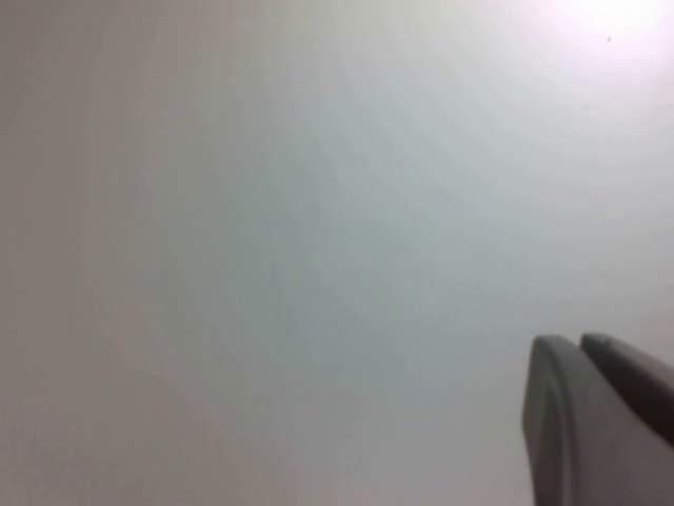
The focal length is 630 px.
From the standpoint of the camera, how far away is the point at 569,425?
0.282 ft

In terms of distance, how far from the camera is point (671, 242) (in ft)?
0.801

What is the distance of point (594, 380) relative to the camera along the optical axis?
0.318ft

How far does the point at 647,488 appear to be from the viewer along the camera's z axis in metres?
0.070

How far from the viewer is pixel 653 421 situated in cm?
8.6

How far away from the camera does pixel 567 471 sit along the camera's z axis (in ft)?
0.246

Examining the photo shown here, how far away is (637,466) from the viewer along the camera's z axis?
0.247 feet
